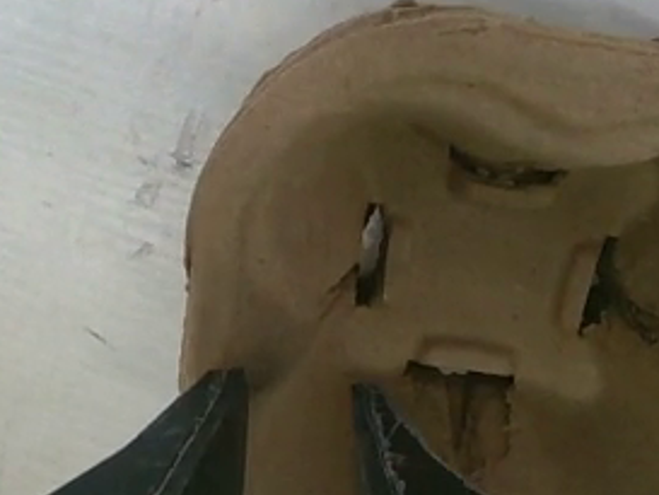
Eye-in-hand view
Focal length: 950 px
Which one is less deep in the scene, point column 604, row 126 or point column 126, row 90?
Point column 604, row 126.
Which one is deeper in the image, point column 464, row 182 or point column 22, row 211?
Point column 22, row 211.
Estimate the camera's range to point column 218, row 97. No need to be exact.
8 inches.
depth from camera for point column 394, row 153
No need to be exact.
7 inches.
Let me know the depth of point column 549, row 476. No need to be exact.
7 inches.
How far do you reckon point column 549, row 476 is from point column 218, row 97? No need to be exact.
4 inches.
